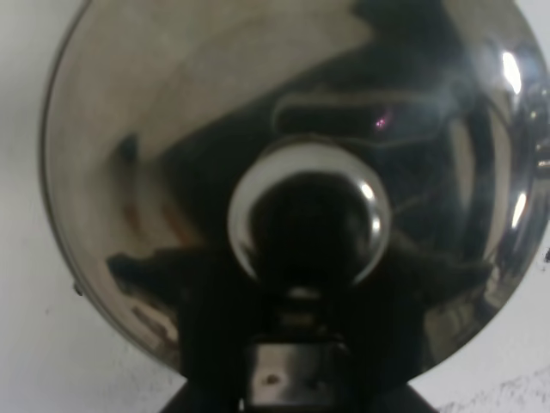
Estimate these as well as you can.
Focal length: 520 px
- lens-to-point at [168, 391] distance: 0.198 m.
- distance from camera to the point at [15, 178]: 0.190 m.
- depth of the point at [108, 371]: 0.196 m.
- Euclidean the point at [529, 346]–the point at [15, 178]: 0.201 m.
- the point at [24, 375] depth: 0.195 m.
- point-to-point distance the point at [24, 375]–the point at [108, 371]: 0.031 m.
